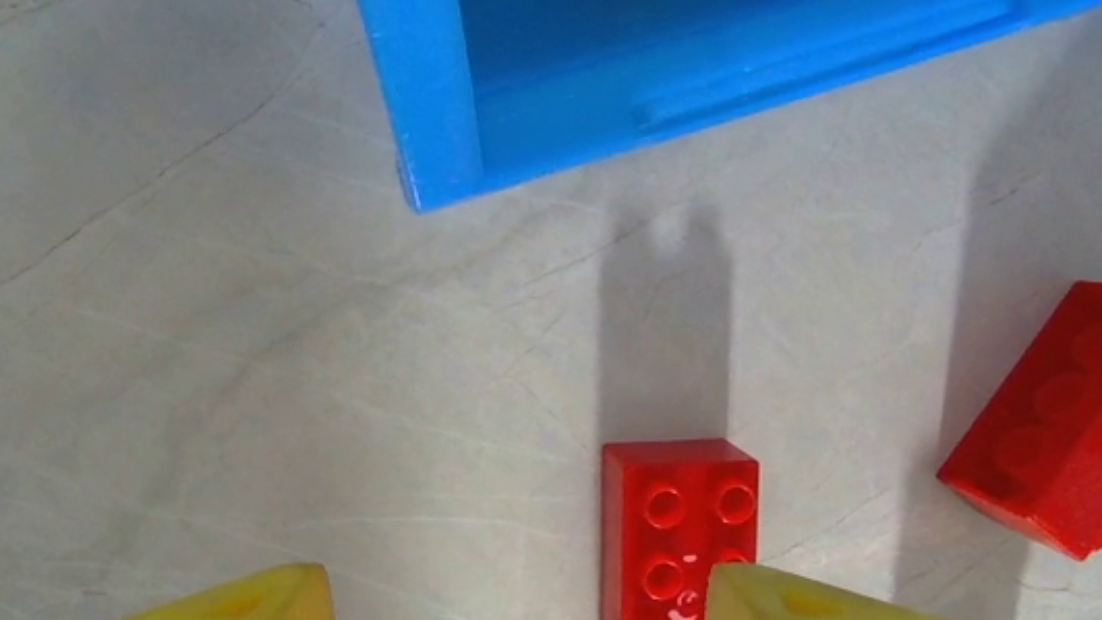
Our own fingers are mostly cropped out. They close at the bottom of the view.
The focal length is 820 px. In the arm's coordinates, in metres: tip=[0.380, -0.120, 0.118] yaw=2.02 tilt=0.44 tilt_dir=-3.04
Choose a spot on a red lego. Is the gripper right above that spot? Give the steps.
Red lego: at (682, 496)
Spot straight below the gripper: (448, 436)
Offset right in the image ≈ 0.048 m
Offset up in the image ≈ -0.011 m
Image right, in the arm's axes = (cos(yaw), sin(yaw)) = (cos(2.02), sin(2.02)) = (-0.434, 0.901)
Image up, in the arm's axes = (-sin(yaw), cos(yaw)) = (-0.901, -0.434)
Move = offset right × image right + offset up × image up = 0.048 × (-0.434, 0.901) + (-0.011) × (-0.901, -0.434) = (-0.011, 0.048) m
Goal = tip + move = (0.380, -0.120) + (-0.011, 0.048) = (0.369, -0.072) m
Distance to move = √((-0.011)² + 0.048²) = 0.049 m
Lined up (within 0.02 m)? 0.049 ≥ 0.02, so no
